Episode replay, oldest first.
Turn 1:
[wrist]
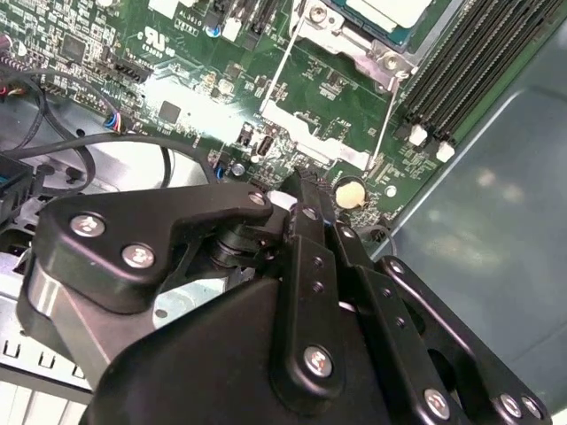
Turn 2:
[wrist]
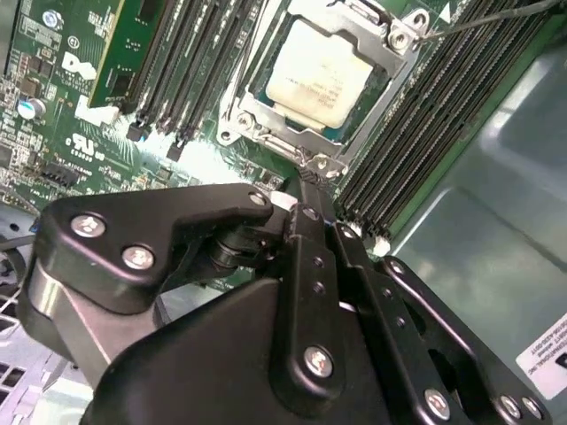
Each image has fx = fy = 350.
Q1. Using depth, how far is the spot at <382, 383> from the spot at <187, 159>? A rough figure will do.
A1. 0.15 metres

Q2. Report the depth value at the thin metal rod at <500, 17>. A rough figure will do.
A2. 0.12 metres

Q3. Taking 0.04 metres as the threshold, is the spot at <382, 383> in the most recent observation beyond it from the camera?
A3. Yes

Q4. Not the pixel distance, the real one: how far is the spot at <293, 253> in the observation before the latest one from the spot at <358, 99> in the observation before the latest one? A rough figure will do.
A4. 0.14 metres

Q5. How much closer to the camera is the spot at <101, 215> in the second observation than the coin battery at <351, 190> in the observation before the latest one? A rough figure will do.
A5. 0.15 metres

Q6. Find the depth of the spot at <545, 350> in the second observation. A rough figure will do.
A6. 0.12 metres

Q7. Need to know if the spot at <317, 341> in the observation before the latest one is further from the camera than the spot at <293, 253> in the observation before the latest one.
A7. No

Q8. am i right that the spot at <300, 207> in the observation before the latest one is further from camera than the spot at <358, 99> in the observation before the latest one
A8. No

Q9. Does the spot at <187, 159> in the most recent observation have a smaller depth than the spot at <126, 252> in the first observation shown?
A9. No

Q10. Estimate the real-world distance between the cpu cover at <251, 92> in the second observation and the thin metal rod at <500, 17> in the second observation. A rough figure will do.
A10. 0.11 metres

